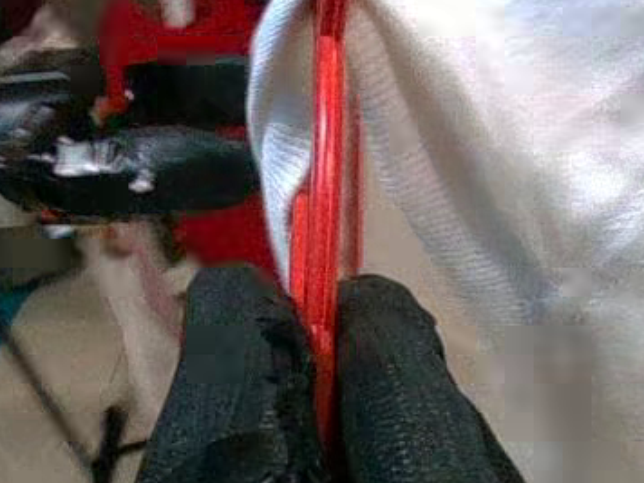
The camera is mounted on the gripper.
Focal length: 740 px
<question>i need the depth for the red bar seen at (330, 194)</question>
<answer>About 3.4 inches</answer>
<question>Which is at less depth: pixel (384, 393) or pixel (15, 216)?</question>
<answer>Pixel (384, 393)</answer>
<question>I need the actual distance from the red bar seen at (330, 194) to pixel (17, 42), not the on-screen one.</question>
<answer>About 8.5 inches</answer>
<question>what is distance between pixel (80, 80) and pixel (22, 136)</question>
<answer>About 1.5 inches</answer>
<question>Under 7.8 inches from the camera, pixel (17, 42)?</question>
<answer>No</answer>
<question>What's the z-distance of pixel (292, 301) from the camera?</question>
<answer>About 3.2 inches</answer>
